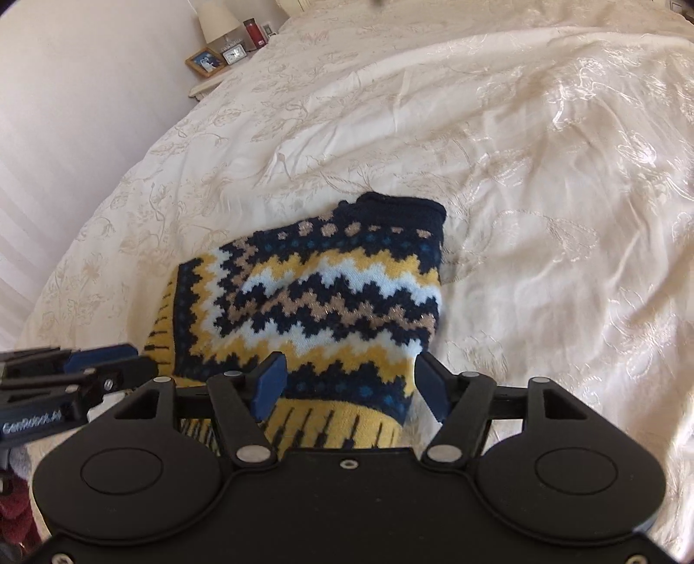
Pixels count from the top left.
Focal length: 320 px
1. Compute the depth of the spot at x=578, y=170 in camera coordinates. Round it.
Maybe 21cm.
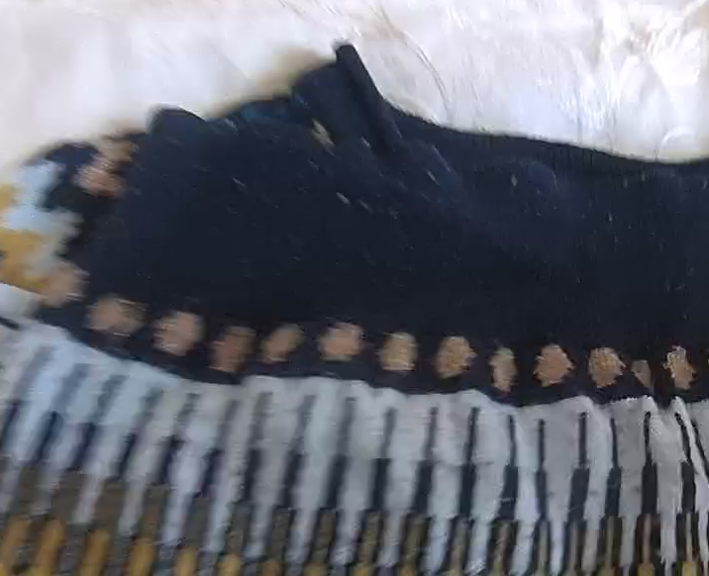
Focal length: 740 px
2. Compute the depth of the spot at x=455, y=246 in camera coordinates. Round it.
Maybe 20cm.
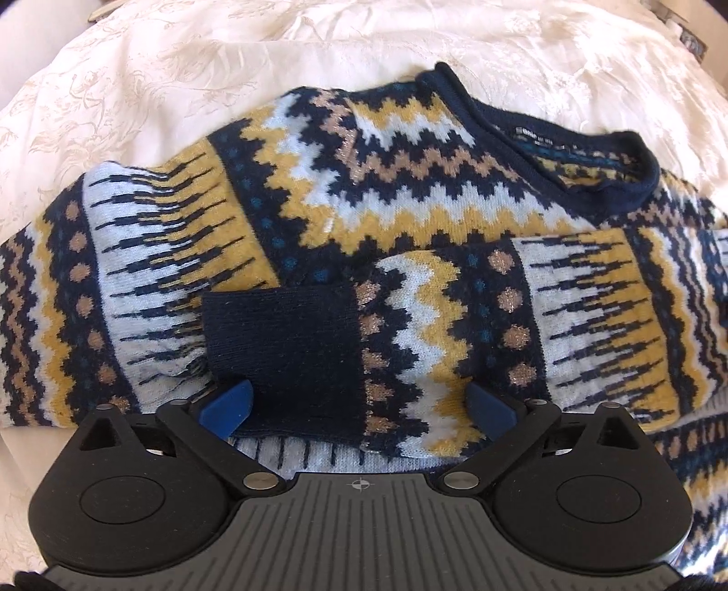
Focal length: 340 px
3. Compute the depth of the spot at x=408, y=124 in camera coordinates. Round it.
Maybe 17cm.
